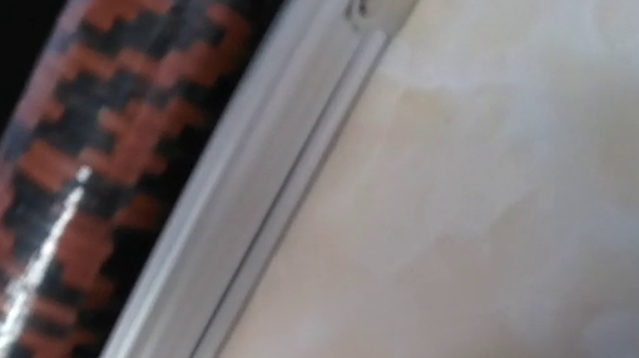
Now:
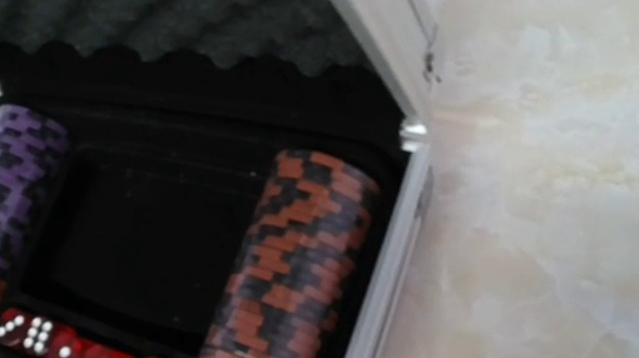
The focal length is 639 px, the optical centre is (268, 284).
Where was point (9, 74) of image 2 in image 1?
out of view
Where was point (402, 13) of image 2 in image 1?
out of view
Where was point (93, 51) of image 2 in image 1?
out of view
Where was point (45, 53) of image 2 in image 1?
out of view
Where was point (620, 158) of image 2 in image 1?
out of view
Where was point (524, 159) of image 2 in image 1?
out of view
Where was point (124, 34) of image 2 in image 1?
out of view
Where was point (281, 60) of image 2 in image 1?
out of view
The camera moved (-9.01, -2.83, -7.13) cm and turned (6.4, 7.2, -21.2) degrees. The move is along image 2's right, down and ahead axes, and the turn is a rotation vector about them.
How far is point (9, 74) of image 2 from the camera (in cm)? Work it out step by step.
In image 1: out of view, so can't triangulate
Depth by eye ≈ 27.0 cm
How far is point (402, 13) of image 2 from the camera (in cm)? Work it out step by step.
In image 1: out of view, so can't triangulate
Depth by eye ≈ 15.4 cm
